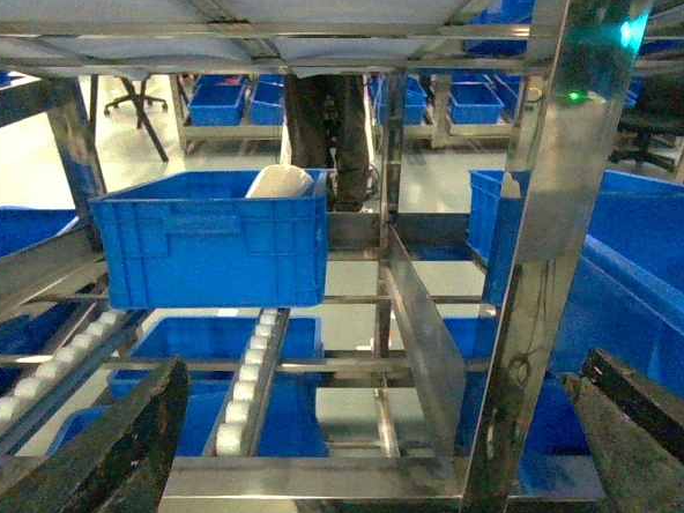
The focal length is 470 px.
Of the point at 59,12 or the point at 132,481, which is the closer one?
the point at 132,481

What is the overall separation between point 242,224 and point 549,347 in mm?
446

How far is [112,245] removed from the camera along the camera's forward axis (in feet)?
2.101

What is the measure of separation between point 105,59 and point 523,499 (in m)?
0.691

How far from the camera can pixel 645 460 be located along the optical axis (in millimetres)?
80

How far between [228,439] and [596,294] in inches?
13.80

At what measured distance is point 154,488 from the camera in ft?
0.277

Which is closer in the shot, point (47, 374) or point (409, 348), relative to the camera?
point (47, 374)

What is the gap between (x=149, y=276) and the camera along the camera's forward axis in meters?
0.660

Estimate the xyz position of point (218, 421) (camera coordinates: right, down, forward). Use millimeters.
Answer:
(-125, 167, 471)

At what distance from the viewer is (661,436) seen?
0.253 ft

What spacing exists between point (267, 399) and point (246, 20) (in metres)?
0.393

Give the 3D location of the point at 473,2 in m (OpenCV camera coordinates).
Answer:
(0.102, -0.199, 0.369)

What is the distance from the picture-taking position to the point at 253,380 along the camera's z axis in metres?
0.534

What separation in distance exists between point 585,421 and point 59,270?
3.253 ft

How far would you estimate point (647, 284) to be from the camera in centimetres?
33.5

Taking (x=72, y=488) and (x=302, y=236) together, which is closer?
(x=72, y=488)

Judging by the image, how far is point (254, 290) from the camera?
2.172 ft

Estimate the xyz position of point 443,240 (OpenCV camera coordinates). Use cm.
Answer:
(22.0, -3.4, 102.5)

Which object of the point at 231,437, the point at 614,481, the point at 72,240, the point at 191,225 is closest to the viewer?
the point at 614,481

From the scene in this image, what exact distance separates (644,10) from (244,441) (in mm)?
430

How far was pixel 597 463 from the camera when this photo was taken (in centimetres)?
9.5

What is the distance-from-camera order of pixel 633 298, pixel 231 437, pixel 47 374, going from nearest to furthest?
pixel 633 298 → pixel 231 437 → pixel 47 374
